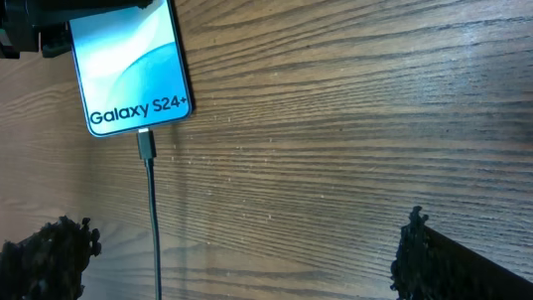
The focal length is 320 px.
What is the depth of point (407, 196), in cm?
15.8
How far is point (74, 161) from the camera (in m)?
0.383
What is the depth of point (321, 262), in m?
0.192
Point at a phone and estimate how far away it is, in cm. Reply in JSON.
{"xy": [128, 57], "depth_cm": 24.2}
